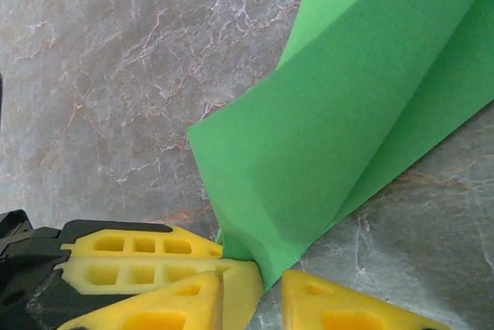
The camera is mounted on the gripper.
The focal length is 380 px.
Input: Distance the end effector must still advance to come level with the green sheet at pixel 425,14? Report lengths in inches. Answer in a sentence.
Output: Along the tool axis, the green sheet at pixel 425,14 sits beyond the tool tip by 1.1 inches.
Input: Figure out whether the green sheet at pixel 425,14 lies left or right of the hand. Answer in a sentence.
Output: The green sheet at pixel 425,14 lies to the gripper's right.
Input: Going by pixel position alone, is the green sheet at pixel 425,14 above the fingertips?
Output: Yes.
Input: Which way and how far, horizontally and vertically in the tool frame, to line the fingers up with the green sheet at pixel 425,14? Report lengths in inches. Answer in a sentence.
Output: To line the gripper up with the green sheet at pixel 425,14 in its own frame, it should move 1.6 inches to the right and 2.4 inches up.
